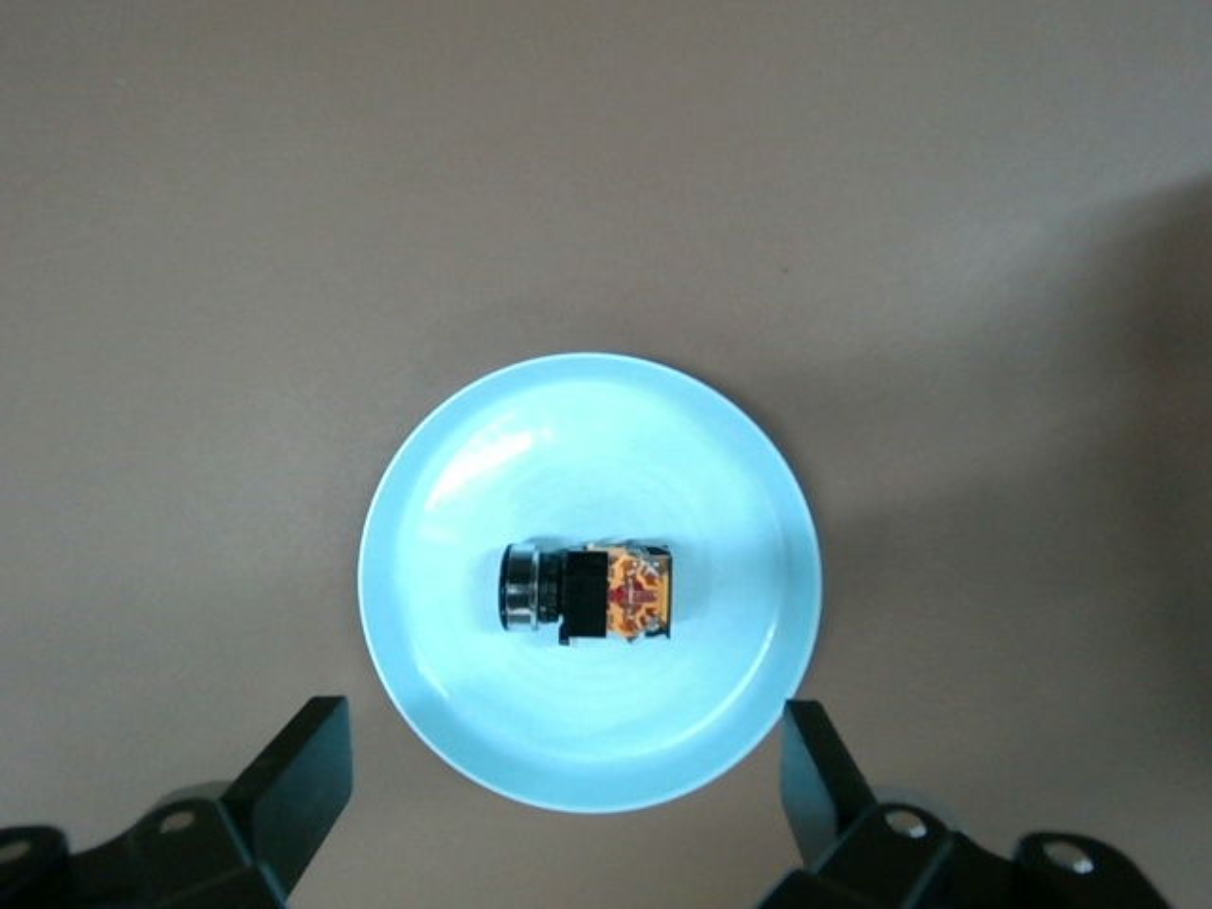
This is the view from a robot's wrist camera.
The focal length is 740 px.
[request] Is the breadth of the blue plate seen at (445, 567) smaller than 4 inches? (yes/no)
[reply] No.
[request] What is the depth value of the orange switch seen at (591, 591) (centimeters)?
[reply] I'd say 27.9 centimeters.
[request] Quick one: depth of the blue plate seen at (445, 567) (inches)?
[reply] 12.0 inches from the camera.
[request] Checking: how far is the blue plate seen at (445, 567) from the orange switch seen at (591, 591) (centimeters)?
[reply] Roughly 6.7 centimeters in a straight line.
